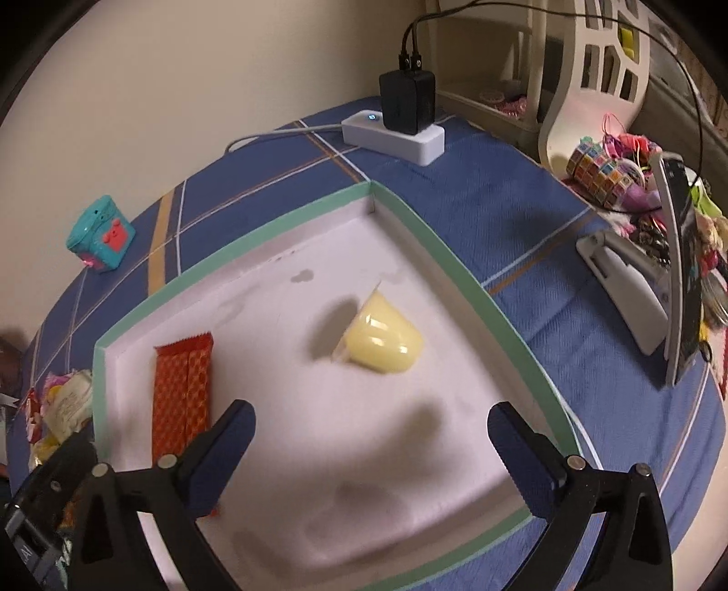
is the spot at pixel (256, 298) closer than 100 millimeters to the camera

No

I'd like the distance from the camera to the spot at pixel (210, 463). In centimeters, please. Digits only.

6.7

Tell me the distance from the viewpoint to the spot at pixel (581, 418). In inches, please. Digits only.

5.1

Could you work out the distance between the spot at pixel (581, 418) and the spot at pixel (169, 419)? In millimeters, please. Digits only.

268

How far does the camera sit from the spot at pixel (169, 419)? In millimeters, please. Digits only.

147

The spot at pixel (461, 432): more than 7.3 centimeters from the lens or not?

Yes

